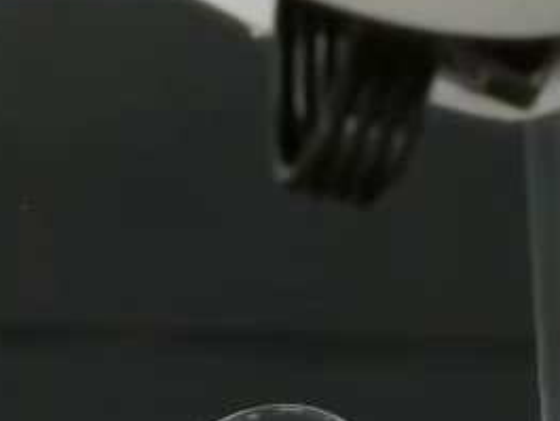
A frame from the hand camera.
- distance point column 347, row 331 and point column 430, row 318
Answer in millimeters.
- Approximately 39 mm.
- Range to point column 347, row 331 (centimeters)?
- It's roughly 59.4 cm from the lens.
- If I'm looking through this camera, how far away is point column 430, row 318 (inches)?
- 23.3 in.
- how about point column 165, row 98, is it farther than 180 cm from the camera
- nope
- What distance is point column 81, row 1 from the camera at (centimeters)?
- Depth: 86.5 cm.
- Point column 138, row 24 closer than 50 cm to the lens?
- nope
